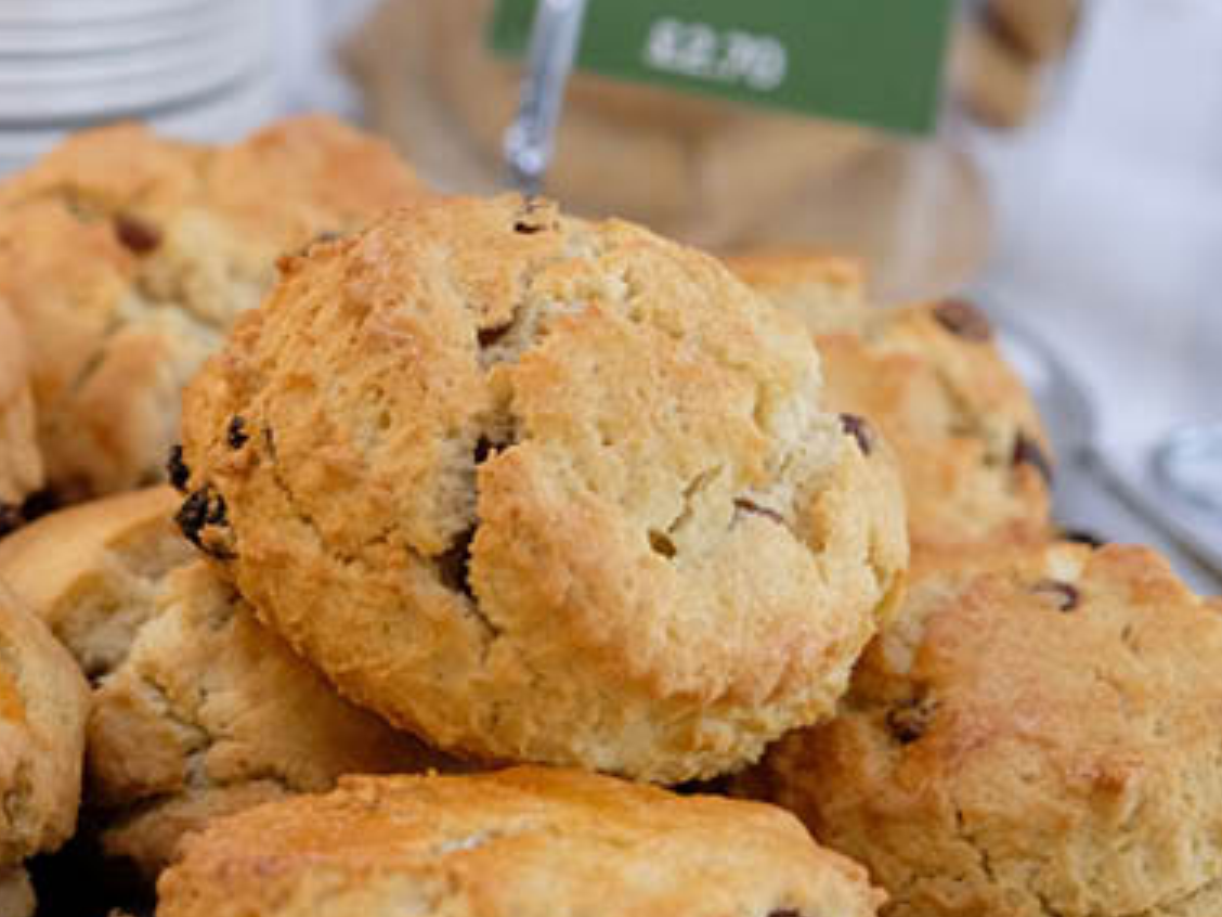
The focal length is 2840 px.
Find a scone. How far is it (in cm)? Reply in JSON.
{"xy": [544, 489], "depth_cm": 31.6}
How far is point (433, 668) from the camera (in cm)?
31.9
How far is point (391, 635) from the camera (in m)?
0.321
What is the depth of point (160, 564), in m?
0.359
